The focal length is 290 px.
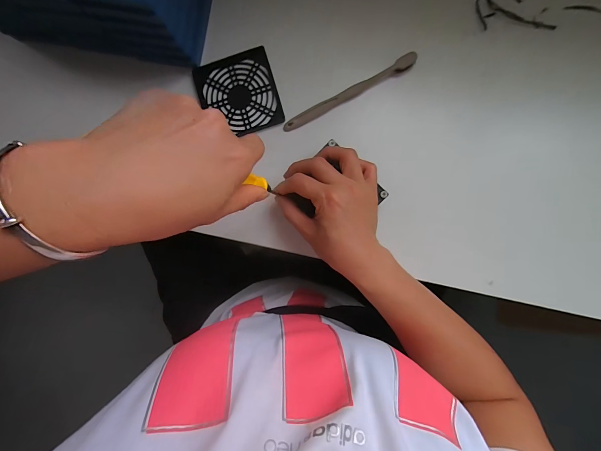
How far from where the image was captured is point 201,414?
0.654 feet

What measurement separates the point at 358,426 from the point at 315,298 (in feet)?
0.780

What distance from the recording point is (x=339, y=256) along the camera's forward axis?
0.939 feet

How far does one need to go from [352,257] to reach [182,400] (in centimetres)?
18.1

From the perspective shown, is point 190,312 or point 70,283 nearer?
point 190,312

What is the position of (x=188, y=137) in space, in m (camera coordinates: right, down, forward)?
(-0.061, -0.048, 0.160)

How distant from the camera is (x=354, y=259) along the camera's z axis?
0.939 ft

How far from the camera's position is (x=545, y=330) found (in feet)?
4.279

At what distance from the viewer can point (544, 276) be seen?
0.797m

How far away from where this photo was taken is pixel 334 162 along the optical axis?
1.015ft

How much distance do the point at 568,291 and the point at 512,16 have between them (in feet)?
2.429

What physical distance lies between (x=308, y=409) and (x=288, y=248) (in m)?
0.188

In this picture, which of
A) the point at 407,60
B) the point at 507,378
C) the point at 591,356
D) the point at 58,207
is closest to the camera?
the point at 58,207

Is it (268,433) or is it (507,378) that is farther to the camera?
(507,378)

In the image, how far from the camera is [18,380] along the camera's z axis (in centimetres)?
124.2

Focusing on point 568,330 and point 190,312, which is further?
point 568,330

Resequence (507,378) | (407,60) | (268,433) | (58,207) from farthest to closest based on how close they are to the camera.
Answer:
1. (407,60)
2. (507,378)
3. (268,433)
4. (58,207)

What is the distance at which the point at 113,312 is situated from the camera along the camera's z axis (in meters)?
1.397

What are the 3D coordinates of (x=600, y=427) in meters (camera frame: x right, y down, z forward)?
(1.177, 0.793, 1.144)

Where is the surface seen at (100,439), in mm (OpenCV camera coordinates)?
(-122, 130, 177)

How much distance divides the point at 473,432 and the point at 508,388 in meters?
0.102

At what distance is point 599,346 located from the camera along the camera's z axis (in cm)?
118.5

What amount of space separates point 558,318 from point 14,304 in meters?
2.259
